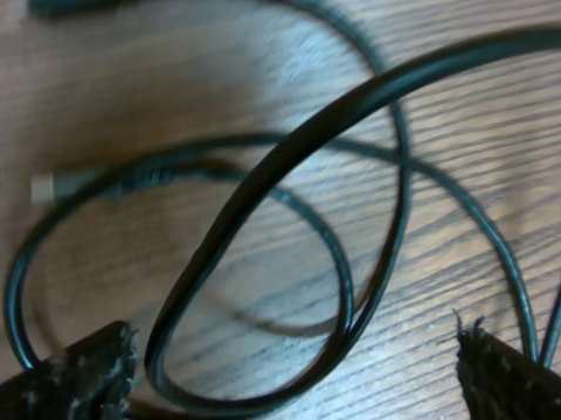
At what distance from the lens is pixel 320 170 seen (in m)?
0.140

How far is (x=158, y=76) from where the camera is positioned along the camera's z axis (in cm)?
12.7

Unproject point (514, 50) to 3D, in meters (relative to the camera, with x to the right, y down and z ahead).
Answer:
(0.087, -0.059, 0.135)

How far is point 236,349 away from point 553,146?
0.503ft

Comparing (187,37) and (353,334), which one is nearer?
(187,37)

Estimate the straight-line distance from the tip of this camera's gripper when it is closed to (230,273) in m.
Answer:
0.057

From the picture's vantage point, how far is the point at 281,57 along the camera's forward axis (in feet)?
0.423

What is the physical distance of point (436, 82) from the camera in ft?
0.447

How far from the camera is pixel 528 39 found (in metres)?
0.135

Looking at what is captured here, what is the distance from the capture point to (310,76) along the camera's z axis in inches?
5.17

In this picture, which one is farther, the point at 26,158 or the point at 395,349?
the point at 395,349

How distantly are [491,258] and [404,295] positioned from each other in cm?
4.1

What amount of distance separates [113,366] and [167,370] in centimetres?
7.4

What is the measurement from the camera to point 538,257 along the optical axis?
0.524 ft

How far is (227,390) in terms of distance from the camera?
0.160 m

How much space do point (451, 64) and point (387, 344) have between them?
116 millimetres

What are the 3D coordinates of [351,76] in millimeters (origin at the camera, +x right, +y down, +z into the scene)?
(25, -47, 133)

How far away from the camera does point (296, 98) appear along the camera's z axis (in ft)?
0.436

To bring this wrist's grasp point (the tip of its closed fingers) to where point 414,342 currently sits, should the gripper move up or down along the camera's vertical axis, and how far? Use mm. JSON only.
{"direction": "down", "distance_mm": 25}

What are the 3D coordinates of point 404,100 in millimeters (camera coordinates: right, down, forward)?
(46, -40, 137)

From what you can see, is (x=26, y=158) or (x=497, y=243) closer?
(x=26, y=158)

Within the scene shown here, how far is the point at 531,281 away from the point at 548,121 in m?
0.070

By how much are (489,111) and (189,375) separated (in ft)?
0.519

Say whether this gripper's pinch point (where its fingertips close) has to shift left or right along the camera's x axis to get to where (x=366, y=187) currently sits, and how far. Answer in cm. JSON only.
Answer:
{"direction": "right", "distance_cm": 2.8}

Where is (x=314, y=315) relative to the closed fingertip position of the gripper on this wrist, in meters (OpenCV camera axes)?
(0.010, 0.009, 0.060)
